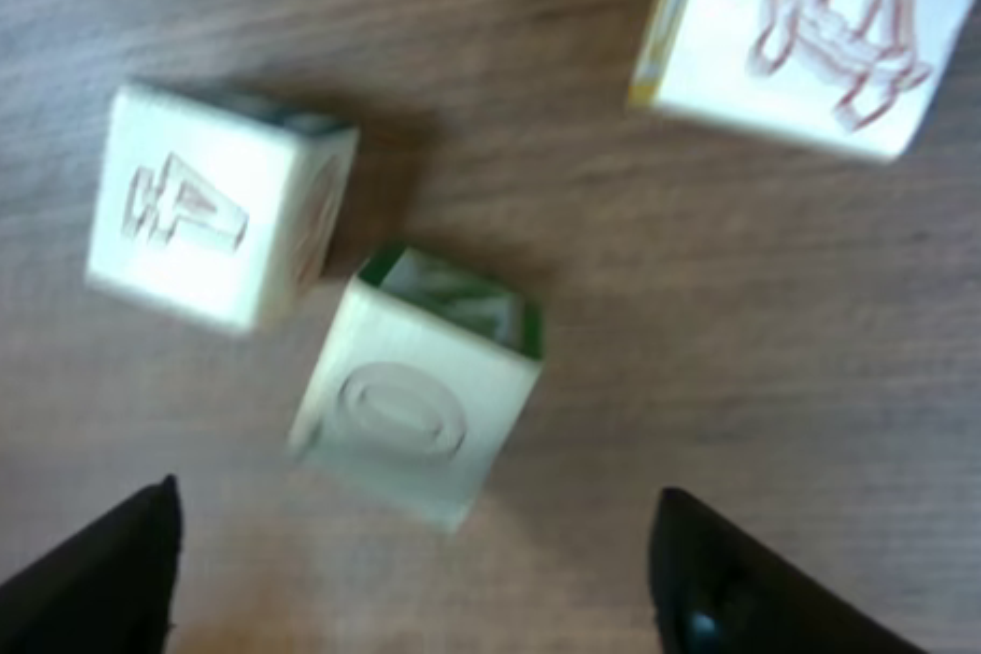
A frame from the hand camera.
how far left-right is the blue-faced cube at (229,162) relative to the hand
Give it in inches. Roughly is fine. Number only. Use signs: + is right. -1
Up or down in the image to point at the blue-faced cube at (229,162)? up
